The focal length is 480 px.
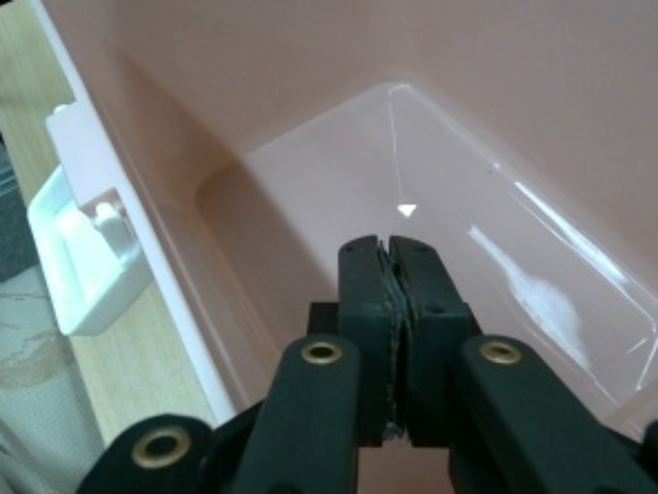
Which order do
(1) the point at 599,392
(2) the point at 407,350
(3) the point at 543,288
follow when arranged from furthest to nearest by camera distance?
1. (3) the point at 543,288
2. (1) the point at 599,392
3. (2) the point at 407,350

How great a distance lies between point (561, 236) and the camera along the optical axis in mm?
213

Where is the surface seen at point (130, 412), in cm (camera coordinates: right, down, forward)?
(-8.3, 6.9, 20.4)

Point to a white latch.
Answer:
(87, 252)

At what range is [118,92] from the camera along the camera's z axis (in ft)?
0.653

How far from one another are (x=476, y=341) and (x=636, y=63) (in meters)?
0.131

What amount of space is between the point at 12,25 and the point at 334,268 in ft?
1.149

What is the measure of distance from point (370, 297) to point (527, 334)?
135 millimetres

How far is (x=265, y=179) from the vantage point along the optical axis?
0.256 meters

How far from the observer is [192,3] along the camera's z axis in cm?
19.6

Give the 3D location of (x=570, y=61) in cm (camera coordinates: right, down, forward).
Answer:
(9.0, -6.9, 17.7)

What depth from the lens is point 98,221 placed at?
0.080 m

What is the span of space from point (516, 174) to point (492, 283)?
6.1 cm

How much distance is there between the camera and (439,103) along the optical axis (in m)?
0.263

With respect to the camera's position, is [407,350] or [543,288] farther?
[543,288]

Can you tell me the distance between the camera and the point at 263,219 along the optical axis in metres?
0.242

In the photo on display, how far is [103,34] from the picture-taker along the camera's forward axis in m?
0.185

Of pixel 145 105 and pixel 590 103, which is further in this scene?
pixel 145 105
